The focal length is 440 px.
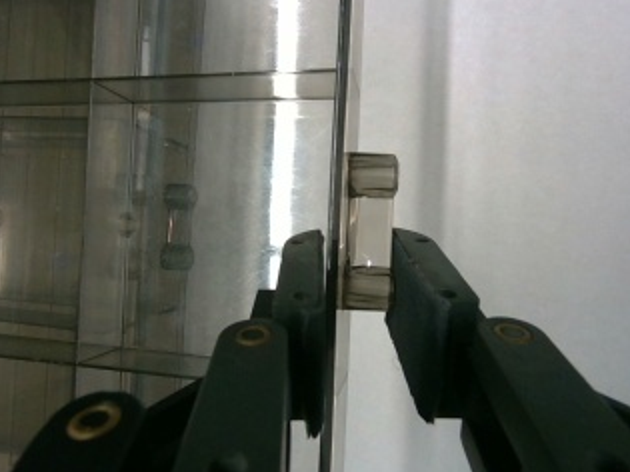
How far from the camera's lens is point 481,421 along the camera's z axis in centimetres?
7.0

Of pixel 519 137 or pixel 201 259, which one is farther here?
pixel 201 259

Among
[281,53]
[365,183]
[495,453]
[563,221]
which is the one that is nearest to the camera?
[495,453]

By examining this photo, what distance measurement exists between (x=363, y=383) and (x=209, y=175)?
11.4 cm

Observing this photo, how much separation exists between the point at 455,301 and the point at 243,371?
36mm

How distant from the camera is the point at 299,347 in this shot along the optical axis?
0.074 metres

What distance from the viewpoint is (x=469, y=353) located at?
0.244 ft

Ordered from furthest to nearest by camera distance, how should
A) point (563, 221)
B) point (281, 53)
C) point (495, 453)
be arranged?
point (281, 53) → point (563, 221) → point (495, 453)

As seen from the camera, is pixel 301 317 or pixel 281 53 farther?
pixel 281 53

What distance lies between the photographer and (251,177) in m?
0.194

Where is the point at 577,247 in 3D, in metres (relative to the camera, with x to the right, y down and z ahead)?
(0.103, 0.004, 0.168)

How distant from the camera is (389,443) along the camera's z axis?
0.592ft

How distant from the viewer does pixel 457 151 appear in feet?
0.582

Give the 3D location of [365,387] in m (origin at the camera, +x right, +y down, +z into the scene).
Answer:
(0.021, 0.064, 0.183)

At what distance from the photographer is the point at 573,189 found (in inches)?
6.65

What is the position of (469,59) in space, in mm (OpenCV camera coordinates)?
(63, -73, 177)

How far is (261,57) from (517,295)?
0.489 ft

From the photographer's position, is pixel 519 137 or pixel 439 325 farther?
pixel 519 137

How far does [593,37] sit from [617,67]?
0.015 meters

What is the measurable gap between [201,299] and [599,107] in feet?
0.602

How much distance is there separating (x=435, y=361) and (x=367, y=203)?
0.124 feet

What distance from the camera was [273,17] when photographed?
19.3 cm

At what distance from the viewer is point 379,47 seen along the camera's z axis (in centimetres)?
18.4
